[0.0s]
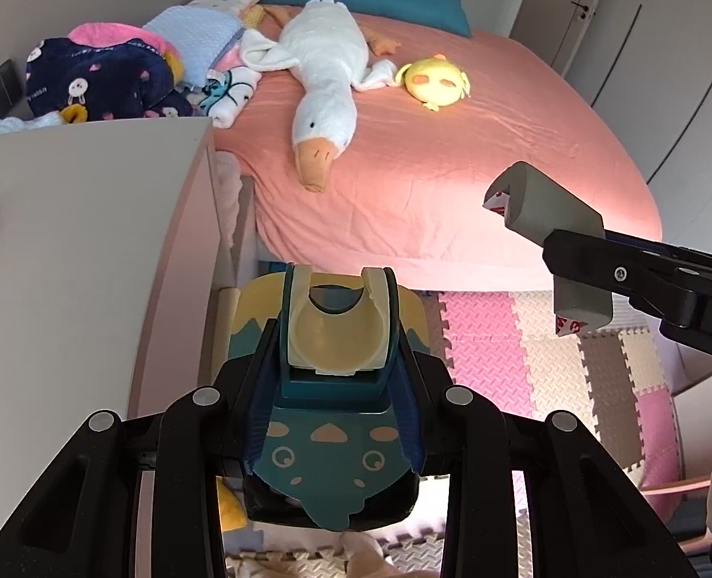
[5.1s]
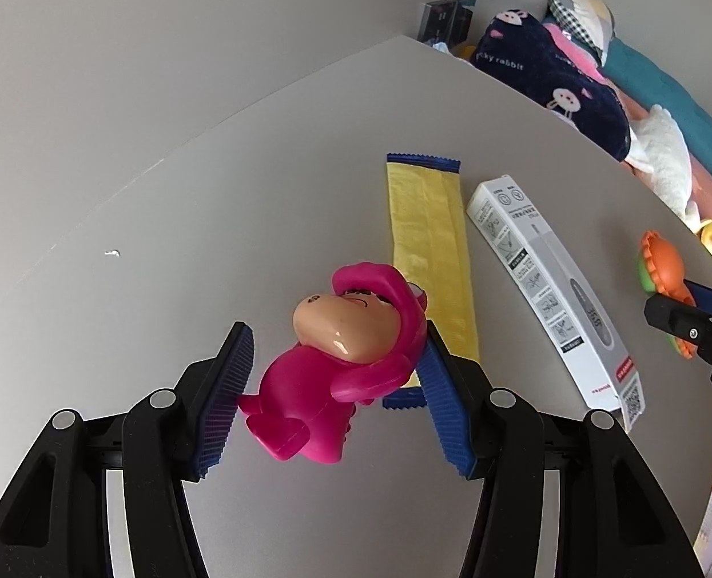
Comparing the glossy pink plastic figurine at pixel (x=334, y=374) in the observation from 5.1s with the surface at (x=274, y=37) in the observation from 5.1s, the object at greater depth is the surface at (x=274, y=37) in the observation from 5.1s.
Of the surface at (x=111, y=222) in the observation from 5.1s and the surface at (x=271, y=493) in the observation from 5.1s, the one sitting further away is the surface at (x=111, y=222) in the observation from 5.1s.
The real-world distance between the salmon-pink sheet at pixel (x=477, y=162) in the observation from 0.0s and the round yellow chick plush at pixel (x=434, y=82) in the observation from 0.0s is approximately 11.3 inches.
